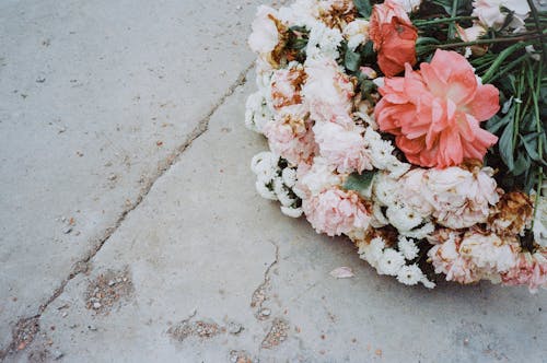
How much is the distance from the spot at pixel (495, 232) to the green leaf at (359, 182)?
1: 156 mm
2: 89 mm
1
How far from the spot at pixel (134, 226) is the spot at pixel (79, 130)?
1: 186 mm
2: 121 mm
1
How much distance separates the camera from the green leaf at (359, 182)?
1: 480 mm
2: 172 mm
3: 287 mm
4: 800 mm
4
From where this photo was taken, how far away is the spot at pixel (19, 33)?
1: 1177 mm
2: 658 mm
1
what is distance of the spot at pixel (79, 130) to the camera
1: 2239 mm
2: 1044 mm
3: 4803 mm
2
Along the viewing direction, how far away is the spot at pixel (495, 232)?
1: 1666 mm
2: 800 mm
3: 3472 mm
2
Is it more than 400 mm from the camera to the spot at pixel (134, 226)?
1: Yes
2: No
1
